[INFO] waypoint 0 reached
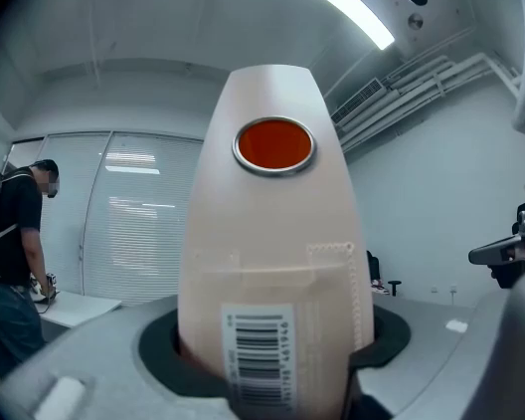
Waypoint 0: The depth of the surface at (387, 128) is 1.9m.
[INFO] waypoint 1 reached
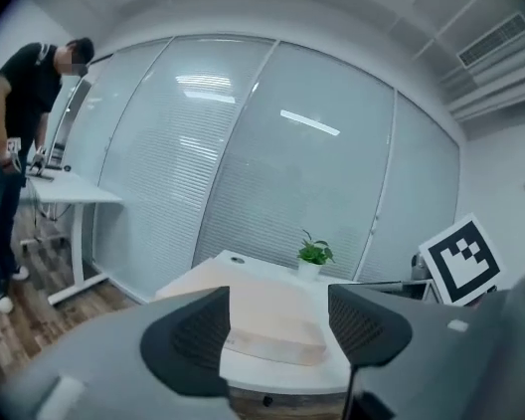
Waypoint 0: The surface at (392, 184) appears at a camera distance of 1.8m.
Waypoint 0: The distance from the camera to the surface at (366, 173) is 2.3m.
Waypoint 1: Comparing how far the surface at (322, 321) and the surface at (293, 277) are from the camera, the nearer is the surface at (322, 321).
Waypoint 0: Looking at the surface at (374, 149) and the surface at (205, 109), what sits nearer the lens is the surface at (205, 109).
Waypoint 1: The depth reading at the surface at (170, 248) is 0.9m.
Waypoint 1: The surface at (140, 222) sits 0.9m from the camera.
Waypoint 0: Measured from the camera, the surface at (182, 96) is 1.6m away.
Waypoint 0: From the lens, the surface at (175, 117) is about 1.5m away.
